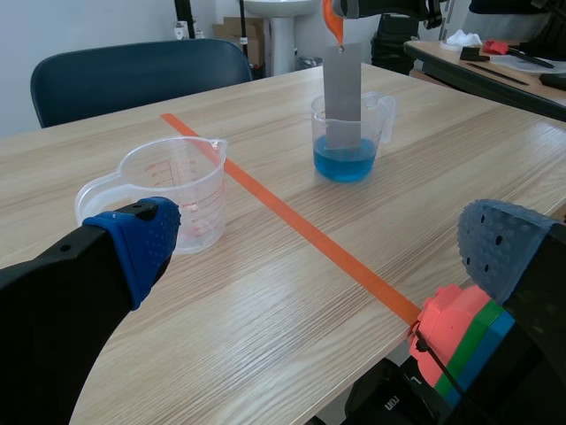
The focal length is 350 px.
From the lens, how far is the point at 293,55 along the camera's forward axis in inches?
101.27

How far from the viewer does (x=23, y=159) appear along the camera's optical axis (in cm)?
48.1

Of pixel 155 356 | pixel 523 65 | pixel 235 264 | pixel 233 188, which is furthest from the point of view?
pixel 523 65

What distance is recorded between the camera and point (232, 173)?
0.46 meters

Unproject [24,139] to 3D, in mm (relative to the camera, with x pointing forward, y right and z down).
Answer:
(532, -405, -123)

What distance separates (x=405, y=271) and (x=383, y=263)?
2.1cm

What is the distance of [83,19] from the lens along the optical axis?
161.1cm

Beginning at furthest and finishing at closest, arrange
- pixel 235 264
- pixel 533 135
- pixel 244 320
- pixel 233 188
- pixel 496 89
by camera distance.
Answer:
pixel 496 89, pixel 533 135, pixel 233 188, pixel 235 264, pixel 244 320

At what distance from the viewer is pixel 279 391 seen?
0.758ft

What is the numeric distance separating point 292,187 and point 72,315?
0.37 m

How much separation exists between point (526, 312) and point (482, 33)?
54.16 inches

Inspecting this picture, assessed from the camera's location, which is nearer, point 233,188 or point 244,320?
point 244,320

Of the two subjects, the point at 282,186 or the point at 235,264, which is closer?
the point at 235,264

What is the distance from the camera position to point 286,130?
56.2 centimetres

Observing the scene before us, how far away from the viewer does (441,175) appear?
454 mm

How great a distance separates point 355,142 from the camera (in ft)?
1.31

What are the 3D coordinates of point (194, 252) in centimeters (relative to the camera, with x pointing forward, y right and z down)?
(33.1, -8.8, 3.2)

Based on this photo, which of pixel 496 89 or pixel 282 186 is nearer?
pixel 282 186

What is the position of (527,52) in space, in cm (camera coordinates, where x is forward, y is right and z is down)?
(96.5, 67.7, -46.6)

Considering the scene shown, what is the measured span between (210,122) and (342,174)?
27.6cm

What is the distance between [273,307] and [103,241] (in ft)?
0.72

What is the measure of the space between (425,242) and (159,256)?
307 mm

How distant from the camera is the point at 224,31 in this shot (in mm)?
2336
